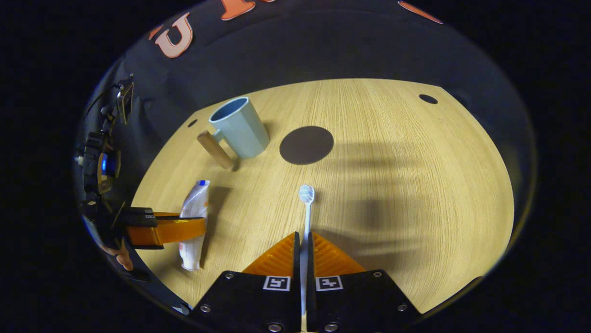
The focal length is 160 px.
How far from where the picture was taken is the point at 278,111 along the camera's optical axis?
1.101ft

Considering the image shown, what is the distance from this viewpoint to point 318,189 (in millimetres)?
188

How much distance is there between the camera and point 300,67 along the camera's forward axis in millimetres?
390

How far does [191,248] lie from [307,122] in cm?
29.8

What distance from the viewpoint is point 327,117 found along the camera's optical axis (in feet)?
0.90

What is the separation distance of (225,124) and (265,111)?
0.17 m

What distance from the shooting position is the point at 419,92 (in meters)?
0.28

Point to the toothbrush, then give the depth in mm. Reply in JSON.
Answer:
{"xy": [307, 194], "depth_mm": 170}

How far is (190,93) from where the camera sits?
0.48m

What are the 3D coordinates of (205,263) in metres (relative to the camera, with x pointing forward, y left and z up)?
(0.152, 0.133, -0.157)

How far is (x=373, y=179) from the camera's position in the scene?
0.17m

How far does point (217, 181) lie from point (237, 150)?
0.230 feet

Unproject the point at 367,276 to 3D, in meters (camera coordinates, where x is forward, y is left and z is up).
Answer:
(0.058, -0.040, -0.070)

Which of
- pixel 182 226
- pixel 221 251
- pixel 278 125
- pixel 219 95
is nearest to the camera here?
pixel 182 226

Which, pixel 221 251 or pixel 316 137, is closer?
pixel 221 251

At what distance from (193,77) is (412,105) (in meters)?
0.73

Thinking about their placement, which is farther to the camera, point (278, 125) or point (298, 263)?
point (278, 125)

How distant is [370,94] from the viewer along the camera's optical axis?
302mm
